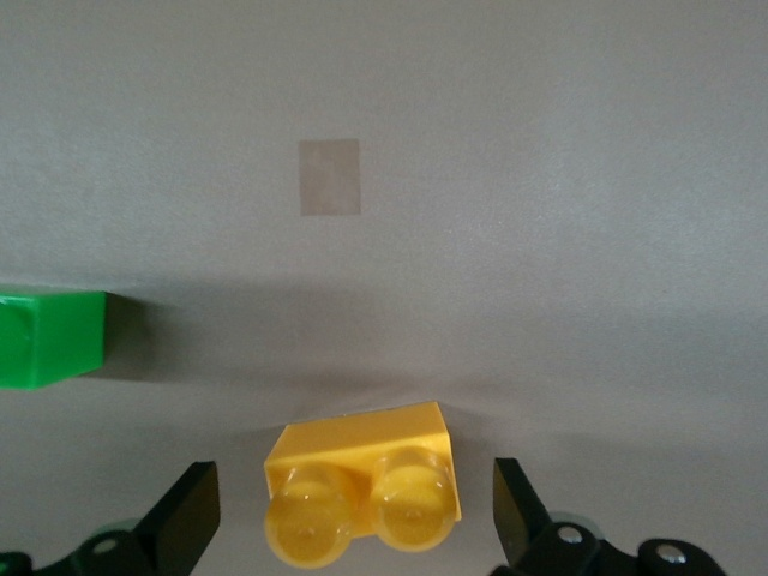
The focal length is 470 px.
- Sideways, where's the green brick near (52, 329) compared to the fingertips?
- Left by 4.0in.
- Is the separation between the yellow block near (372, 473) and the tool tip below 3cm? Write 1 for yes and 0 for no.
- 1
